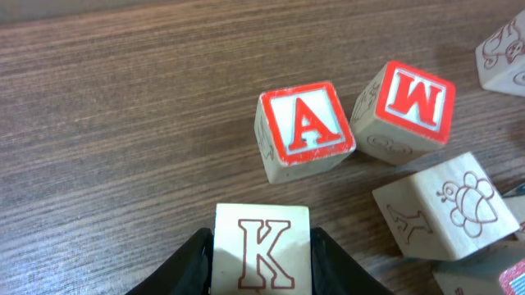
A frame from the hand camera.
Operator: Suppose something hits the cube located at column 447, row 214 on the side opposite the red marking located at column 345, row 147. Does the cube located at column 447, row 214 move left or right in the image?
Robot: left
Operator: In standard image coordinates, where y grows downward, which of the cube located at column 447, row 214 or the red marking has the smaller y value?
Robot: the red marking
Operator: Should someone who says the cube located at column 447, row 214 appears left of the gripper in the wrist camera view be corrected?
Robot: yes
